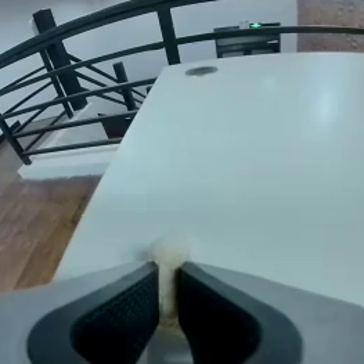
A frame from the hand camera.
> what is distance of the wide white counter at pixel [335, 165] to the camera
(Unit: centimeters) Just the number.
15.4
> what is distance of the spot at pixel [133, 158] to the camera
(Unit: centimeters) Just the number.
20.7
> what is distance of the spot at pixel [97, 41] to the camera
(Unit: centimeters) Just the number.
439.9
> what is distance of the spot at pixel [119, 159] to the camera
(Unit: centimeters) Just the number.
20.9
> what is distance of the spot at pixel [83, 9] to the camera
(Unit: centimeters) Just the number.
386.8
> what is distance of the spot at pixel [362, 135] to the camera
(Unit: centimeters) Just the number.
17.4
